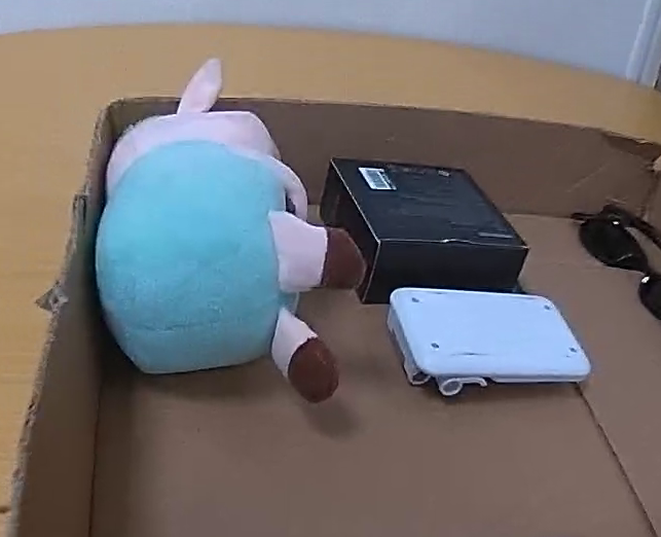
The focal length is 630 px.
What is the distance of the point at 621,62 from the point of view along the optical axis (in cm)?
107.0

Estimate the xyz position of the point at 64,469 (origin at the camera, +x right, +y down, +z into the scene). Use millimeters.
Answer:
(-93, 68, 199)

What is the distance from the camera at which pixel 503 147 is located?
0.468m

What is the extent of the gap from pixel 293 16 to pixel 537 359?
0.749 meters

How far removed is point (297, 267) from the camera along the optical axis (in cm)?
26.6

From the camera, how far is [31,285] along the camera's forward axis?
350 millimetres

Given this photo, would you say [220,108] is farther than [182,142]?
Yes

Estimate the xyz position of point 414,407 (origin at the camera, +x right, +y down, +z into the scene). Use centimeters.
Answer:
(4.3, 6.9, 30.9)

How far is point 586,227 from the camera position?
48.4 centimetres

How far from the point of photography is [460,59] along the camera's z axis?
0.899 m

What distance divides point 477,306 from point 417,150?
0.154 meters

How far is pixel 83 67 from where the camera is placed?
678 millimetres

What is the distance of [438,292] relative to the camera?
35.0 centimetres

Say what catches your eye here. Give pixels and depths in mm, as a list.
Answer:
- black box (426,228): 366 mm

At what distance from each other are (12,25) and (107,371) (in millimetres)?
752

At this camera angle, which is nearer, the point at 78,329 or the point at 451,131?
the point at 78,329

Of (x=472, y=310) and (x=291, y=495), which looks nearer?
(x=291, y=495)

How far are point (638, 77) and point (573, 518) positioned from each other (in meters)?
1.077
